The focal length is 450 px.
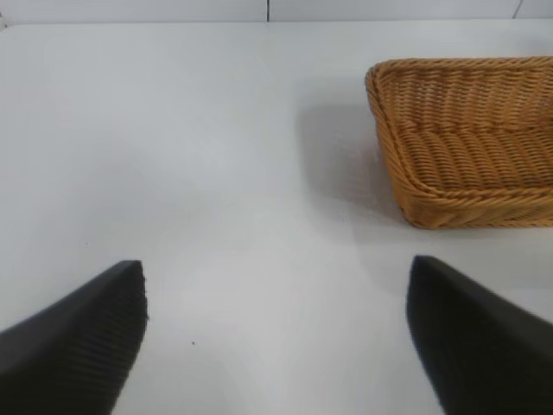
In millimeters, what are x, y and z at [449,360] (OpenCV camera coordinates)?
(38, 37, 101)

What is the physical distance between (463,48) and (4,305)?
644mm

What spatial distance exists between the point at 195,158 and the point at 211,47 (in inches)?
8.58

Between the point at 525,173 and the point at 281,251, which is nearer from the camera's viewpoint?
the point at 281,251

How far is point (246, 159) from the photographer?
500mm

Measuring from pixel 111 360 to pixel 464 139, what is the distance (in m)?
0.486

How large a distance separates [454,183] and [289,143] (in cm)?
18.6

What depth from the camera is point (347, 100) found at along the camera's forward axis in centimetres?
57.1

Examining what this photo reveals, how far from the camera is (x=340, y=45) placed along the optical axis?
65.0cm

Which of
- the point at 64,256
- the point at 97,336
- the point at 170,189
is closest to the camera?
the point at 97,336

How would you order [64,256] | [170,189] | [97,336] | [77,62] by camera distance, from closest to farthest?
1. [97,336]
2. [64,256]
3. [170,189]
4. [77,62]

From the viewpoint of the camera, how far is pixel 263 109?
555 mm

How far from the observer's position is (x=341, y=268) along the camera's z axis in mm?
411

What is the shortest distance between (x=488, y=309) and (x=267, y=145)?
43.7 centimetres

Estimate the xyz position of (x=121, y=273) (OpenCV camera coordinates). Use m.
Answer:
(-0.039, 0.019, 0.108)

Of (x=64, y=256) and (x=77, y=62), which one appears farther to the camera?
(x=77, y=62)

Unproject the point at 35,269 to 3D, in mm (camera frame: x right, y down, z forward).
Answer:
(-220, 66, 402)

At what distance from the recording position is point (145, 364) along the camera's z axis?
34.8 cm

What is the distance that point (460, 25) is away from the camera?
69.4cm

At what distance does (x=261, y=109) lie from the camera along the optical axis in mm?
555

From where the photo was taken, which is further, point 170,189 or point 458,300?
point 170,189

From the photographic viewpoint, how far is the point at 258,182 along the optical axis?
0.478m

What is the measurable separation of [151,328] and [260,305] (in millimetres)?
91
